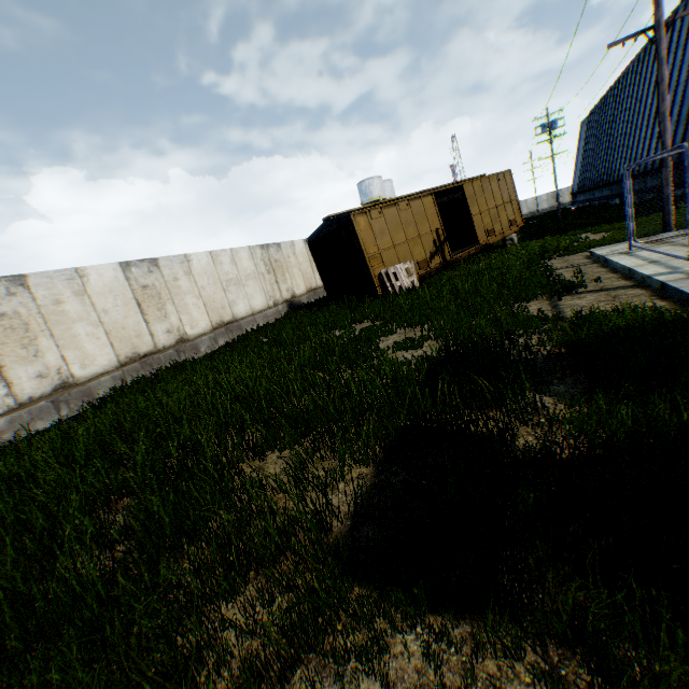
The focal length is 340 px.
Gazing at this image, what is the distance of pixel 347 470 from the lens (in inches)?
140

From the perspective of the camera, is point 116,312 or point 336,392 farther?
point 116,312

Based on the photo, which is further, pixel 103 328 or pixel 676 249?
pixel 103 328

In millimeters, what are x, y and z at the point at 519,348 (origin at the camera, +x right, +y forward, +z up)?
(2559, 5039, -55)

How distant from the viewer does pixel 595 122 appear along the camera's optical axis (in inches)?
1626

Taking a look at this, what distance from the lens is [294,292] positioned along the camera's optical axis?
18312mm

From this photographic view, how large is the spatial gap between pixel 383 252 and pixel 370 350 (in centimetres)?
746

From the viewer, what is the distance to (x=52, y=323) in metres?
8.69

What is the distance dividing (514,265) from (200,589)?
35.5ft

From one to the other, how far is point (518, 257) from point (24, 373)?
15028 millimetres

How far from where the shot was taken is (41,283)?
861 cm

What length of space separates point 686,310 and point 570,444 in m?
3.48

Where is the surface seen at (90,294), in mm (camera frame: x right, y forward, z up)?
(-7043, 9570, 1391)

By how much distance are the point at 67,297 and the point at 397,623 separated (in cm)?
1078

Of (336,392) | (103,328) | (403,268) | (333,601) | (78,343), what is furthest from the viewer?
(403,268)

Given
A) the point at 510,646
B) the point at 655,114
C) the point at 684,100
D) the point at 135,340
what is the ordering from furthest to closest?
the point at 655,114 → the point at 684,100 → the point at 135,340 → the point at 510,646

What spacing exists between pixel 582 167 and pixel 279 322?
173 feet

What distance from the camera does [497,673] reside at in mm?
1643

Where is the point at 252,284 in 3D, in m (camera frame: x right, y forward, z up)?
(-4.14, 15.48, 2.69)

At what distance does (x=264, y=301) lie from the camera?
52.6 ft

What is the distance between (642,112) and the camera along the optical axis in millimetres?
26359

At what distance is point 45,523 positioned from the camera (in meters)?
3.62
